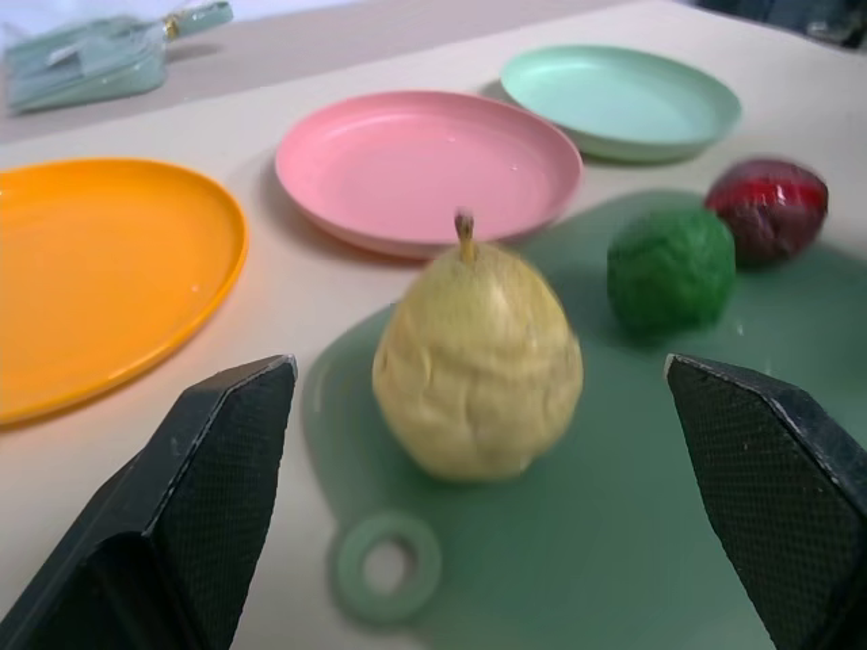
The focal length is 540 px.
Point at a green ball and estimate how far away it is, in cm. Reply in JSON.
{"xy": [669, 257], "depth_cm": 21.6}
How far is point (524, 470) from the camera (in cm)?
20.1
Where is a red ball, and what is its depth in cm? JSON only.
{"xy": [772, 202], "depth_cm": 26.1}
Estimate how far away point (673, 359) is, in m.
0.100
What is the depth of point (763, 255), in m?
0.274
